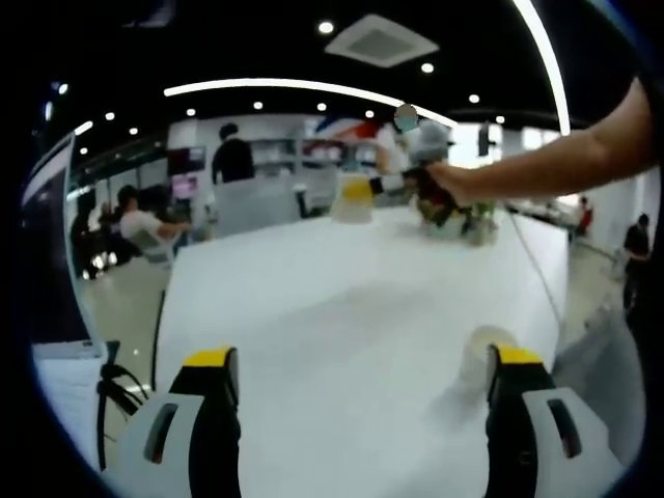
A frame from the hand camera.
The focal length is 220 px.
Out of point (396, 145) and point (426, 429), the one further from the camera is point (396, 145).
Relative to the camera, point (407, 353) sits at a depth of 0.34 metres.
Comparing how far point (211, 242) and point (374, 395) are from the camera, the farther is point (211, 242).
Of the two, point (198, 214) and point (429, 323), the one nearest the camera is point (429, 323).
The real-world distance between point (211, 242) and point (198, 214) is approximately 2.22 metres.
